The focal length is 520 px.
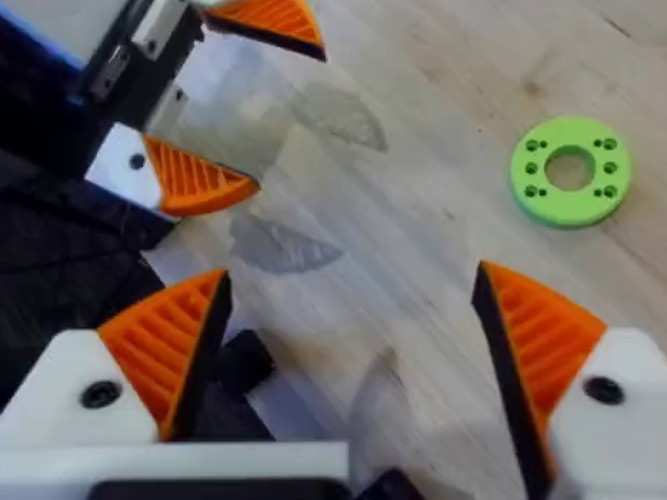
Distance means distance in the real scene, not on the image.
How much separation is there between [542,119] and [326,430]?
0.321m

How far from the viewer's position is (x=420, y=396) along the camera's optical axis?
1.396ft

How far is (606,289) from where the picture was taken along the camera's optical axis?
0.402 metres

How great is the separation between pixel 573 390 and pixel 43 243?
1.779 m

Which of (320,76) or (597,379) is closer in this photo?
(597,379)

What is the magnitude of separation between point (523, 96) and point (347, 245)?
0.199 m

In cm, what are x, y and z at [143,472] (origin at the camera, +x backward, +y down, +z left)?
(-11.5, 4.8, 4.1)

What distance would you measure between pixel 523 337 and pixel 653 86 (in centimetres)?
39.3

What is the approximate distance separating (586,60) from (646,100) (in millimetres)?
59

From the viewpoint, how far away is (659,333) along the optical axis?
15.23 inches

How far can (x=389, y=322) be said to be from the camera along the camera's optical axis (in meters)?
0.443

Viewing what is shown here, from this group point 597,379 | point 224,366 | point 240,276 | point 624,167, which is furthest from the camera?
point 240,276

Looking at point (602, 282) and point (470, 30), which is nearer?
point (602, 282)

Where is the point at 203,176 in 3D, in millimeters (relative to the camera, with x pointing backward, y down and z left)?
(-310, -44, 77)

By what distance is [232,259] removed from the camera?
0.494m

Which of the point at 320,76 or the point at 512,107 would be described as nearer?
the point at 512,107

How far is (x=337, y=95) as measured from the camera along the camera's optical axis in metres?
0.495

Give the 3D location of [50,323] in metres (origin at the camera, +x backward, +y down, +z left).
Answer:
(-1.555, 0.217, 0.833)

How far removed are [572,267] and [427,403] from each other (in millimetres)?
158

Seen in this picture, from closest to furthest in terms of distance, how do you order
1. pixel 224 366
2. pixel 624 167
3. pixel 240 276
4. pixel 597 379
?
pixel 597 379, pixel 624 167, pixel 224 366, pixel 240 276

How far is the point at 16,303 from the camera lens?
5.239ft

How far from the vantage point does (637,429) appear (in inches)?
3.76

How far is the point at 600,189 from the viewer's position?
1.304ft
